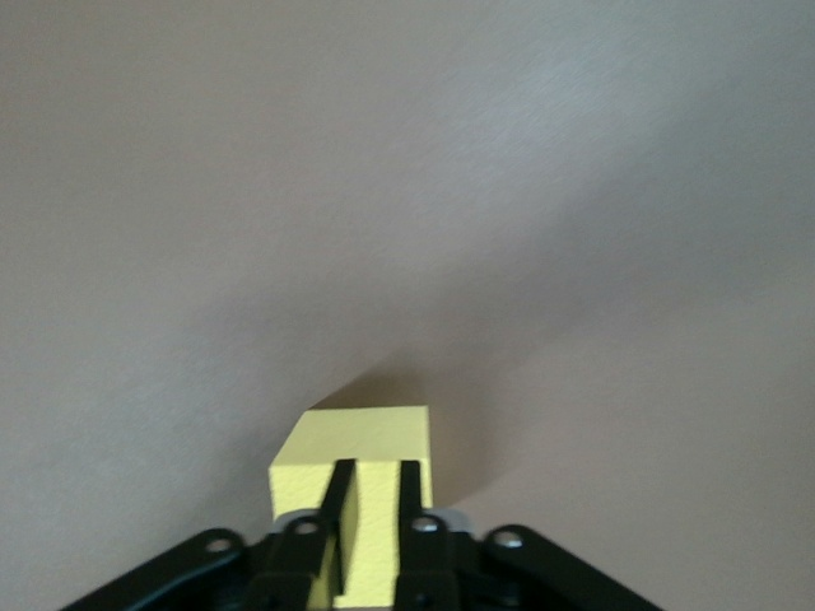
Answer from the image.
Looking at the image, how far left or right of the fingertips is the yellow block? left by 0.4 cm
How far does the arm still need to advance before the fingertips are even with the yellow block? roughly 4.7 cm
